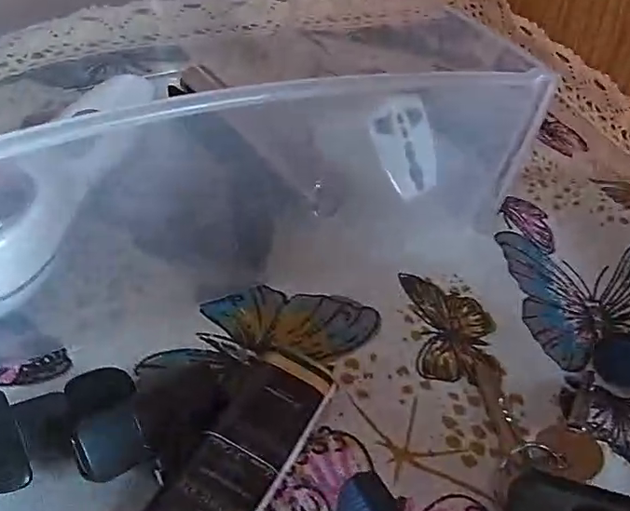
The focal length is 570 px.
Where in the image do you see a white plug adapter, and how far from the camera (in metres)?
[401, 141], 0.169 metres

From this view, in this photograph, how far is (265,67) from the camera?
30.2 cm

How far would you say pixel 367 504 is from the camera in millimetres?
98

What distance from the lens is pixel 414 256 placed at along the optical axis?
21.0cm

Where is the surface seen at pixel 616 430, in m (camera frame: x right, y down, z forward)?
(0.109, 0.054, 0.174)

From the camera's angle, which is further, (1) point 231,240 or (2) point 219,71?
(2) point 219,71

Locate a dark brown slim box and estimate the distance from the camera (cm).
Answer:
[226, 481], 12.2 cm

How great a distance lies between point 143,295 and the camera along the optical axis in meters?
0.156

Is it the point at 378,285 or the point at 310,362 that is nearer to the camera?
the point at 310,362

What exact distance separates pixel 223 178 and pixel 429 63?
0.455 ft

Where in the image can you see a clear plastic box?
(492, 141)

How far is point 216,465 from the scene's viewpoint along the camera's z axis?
0.124 m

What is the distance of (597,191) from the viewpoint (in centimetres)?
26.3

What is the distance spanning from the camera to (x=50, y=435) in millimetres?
118

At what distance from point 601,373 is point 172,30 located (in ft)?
0.915

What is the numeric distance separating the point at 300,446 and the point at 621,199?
0.215m

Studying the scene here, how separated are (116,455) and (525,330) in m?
0.147

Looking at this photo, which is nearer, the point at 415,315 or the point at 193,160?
the point at 193,160

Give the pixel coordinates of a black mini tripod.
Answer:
[28, 431]

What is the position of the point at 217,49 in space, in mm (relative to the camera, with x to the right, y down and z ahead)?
(-50, -118, 308)

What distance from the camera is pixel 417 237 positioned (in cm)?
21.7
